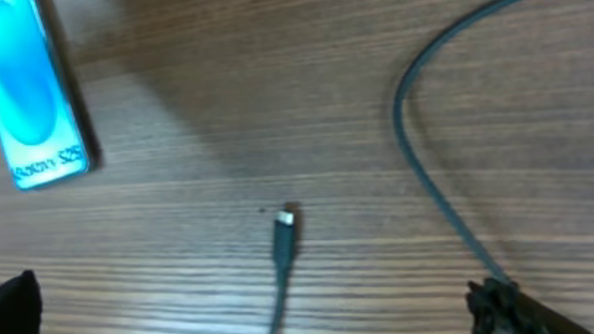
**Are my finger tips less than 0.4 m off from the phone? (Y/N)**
Y.

